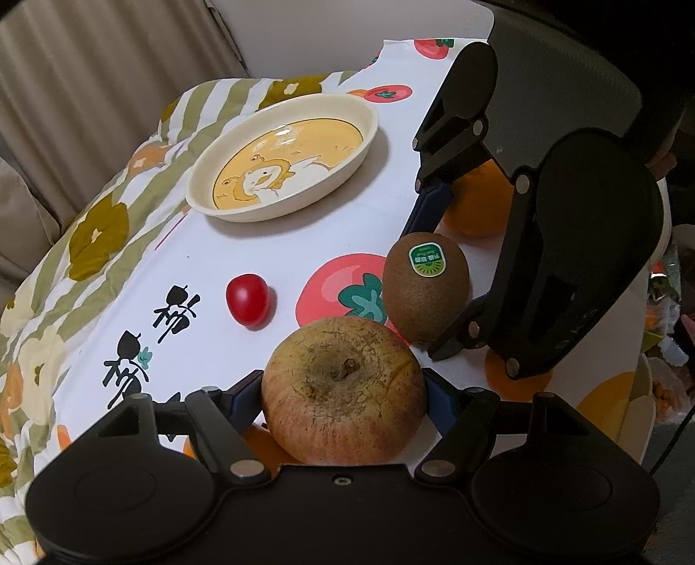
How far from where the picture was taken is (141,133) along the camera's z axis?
99.0 centimetres

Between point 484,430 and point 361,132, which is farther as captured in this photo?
point 361,132

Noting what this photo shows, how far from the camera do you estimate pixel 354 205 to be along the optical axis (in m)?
0.25

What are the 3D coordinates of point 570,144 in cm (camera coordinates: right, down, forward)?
(6.7, -4.6, 6.9)

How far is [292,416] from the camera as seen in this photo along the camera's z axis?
0.366 feet

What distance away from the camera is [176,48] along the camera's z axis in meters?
0.89

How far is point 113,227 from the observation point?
0.67m

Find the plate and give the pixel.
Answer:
(369,117)

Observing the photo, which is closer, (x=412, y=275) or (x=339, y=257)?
(x=412, y=275)

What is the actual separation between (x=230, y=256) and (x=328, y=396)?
186 millimetres

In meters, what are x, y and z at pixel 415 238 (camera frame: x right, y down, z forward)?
(0.039, -0.034, 0.170)

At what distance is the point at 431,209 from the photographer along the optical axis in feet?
0.56

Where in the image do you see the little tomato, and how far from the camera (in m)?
[248,299], 0.204 m

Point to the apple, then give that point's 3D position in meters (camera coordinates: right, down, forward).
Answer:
(343, 391), at (0.000, 0.032, 0.113)

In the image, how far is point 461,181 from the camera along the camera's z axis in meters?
0.17

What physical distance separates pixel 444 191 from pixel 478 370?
0.10 metres

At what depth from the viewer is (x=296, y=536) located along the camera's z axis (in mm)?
43

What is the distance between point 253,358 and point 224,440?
13.5 cm

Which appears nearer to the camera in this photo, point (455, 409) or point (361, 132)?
point (455, 409)

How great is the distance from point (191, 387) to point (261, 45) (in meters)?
1.38
